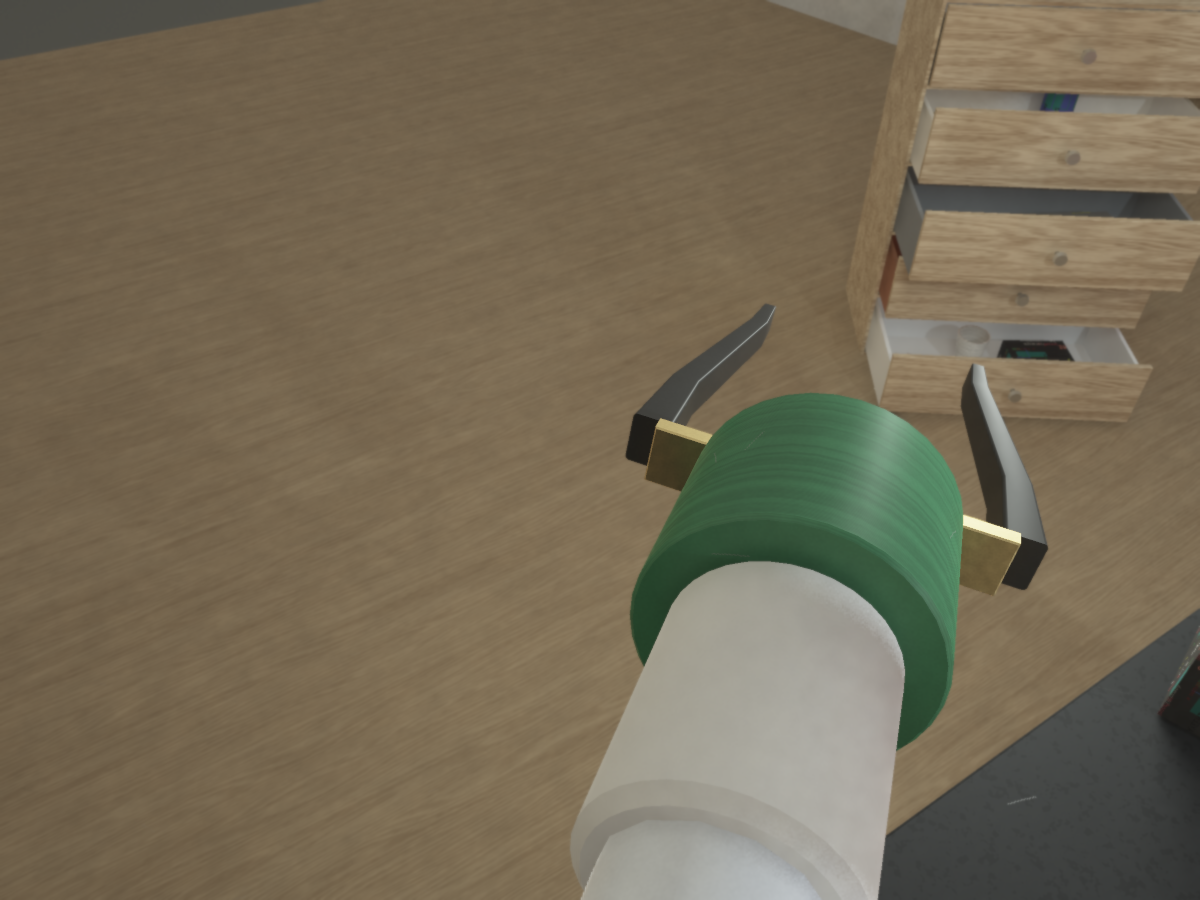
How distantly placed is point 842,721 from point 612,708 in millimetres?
1493

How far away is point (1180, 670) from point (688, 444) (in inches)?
20.89

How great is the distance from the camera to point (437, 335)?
2395 millimetres

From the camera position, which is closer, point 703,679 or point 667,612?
point 703,679

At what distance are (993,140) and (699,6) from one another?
2.602m

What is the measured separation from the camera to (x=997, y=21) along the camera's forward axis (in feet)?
5.974

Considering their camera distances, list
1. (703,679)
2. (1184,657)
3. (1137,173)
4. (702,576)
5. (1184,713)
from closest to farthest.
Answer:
(703,679), (702,576), (1184,713), (1184,657), (1137,173)

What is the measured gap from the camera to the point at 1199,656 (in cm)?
60.0

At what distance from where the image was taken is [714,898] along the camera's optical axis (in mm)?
156

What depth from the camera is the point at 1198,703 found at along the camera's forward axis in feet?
2.028

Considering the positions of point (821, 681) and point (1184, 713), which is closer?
point (821, 681)

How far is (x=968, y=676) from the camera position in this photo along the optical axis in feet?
5.528

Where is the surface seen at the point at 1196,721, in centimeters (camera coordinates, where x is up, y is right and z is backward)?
(-17.2, 37.8, -62.6)

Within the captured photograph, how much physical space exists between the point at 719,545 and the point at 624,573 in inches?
64.32

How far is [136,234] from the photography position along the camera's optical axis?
272.8 cm

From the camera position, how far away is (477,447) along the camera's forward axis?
209.9cm

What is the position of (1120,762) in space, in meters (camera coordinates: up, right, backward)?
(-0.196, 0.326, -0.618)

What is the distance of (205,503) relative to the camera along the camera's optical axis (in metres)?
1.968

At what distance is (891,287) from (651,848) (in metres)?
2.106

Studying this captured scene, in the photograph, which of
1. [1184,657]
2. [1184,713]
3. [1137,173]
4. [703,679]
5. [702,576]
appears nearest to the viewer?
[703,679]

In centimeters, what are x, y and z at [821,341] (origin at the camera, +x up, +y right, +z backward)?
(26.3, 53.7, -239.4)
